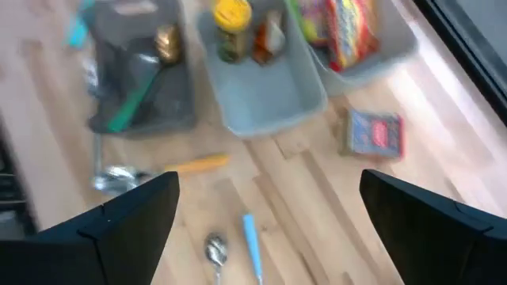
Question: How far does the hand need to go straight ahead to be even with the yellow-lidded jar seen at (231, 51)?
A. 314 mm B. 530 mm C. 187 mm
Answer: A

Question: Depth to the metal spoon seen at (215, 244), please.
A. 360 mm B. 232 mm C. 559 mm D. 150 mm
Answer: A

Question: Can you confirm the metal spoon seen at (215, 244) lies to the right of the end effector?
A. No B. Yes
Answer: A

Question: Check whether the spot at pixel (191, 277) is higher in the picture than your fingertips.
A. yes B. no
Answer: B

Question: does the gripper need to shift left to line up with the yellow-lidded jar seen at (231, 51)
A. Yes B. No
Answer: A

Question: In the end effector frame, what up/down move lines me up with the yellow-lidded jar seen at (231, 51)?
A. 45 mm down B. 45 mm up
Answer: B

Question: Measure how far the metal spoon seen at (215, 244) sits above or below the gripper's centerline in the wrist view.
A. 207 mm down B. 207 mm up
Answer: A

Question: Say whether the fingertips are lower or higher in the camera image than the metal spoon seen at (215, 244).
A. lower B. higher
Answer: B

